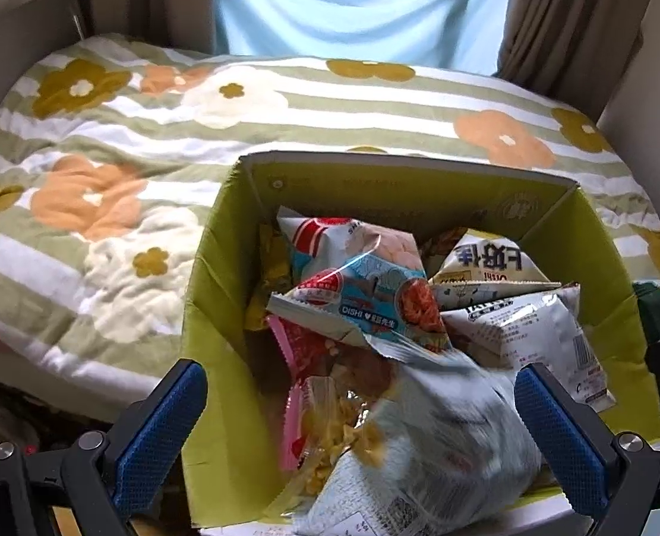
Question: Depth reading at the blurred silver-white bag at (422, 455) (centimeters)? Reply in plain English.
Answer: That's 14.2 cm.

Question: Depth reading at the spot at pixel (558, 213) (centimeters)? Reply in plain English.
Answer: That's 29.0 cm.

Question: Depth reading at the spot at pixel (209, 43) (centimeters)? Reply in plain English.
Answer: That's 112.3 cm.

